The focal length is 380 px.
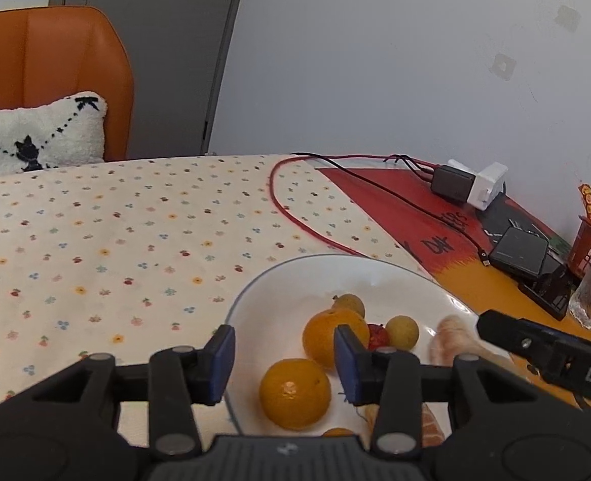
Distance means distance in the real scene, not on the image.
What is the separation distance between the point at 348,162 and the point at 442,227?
0.178 m

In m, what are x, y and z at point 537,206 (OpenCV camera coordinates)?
(0.519, -0.074, 0.689)

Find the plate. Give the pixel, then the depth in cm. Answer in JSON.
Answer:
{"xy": [291, 281], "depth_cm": 25.4}

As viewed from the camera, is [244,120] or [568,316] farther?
[244,120]

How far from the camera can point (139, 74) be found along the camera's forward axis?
1515 mm

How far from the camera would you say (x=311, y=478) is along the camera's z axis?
51mm

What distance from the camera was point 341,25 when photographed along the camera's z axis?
3.480 feet

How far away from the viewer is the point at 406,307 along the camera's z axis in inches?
11.07

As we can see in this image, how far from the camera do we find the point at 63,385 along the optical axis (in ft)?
0.246

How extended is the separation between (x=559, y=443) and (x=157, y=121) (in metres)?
1.920

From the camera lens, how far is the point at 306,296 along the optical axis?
259 mm

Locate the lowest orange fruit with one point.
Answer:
[338, 433]

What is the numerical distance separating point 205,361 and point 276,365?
92mm

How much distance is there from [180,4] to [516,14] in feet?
4.571

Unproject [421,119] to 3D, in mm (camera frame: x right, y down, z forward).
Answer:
(327, -312, 903)

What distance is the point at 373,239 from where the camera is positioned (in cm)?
39.0

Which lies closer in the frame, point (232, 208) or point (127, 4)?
point (232, 208)

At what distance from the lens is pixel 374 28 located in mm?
961

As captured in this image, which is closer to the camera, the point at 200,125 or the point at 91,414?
the point at 91,414
